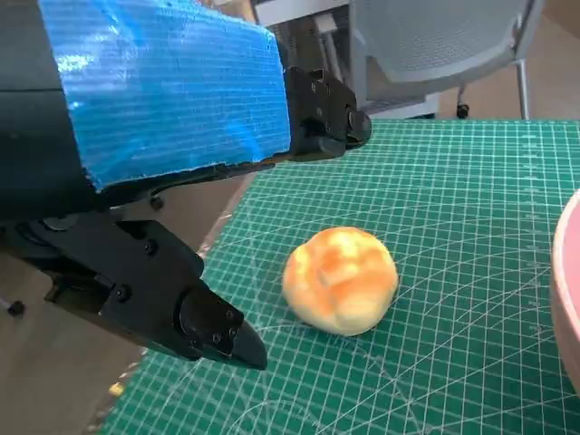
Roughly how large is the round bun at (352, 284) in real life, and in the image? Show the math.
Real size ≈ 7.4 cm
Opposite edges: (289, 256), (390, 302)
Size in pixels = sqrt((390 - 289)^2 + (302 - 256)^2) = 111 px
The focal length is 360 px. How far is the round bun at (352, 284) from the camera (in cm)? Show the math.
Distance = focal length * real size / size in pixels = 360 * 7.4 / 111 = 24.0 cm
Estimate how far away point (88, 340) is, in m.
1.256
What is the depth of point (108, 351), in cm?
120.6
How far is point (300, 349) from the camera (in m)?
0.247
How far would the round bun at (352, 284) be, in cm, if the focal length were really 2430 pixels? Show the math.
Distance = focal length * real size / size in pixels = 2430 * 7.4 / 111 = 162.0 cm
